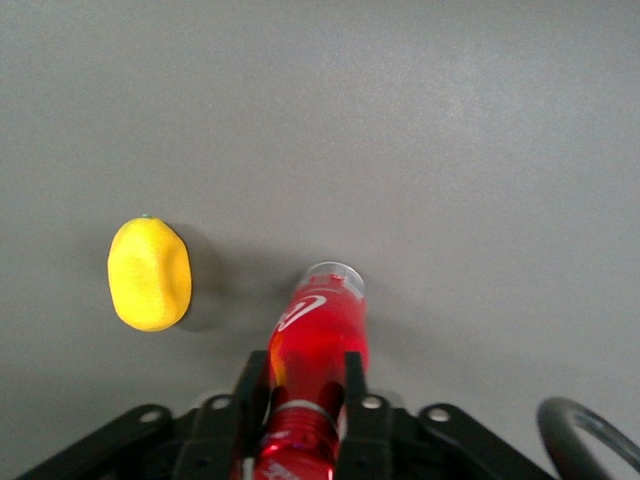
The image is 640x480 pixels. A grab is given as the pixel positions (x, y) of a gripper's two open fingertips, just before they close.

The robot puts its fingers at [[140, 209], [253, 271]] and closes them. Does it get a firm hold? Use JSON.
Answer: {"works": false, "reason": "slips"}

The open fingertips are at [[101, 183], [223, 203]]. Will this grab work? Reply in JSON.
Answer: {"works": false, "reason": "misses"}

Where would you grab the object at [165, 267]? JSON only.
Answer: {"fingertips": [[136, 210], [172, 330]]}

